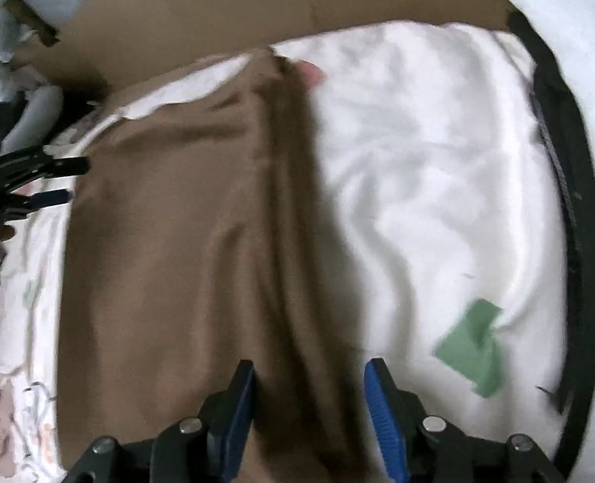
1. Distance of the point at x=110, y=171 from the lens, in centimeters?
24.9 cm
2. How far is the point at x=108, y=82 beyond the point at x=66, y=257 as seen from the camera, in centimeters?
29.5 cm
3. Tell me the distance from the camera to the point at x=223, y=275. Answer in centimeters.
15.0 cm
4. Camera-to-point at x=72, y=338 range, in centimeters?
18.6 cm
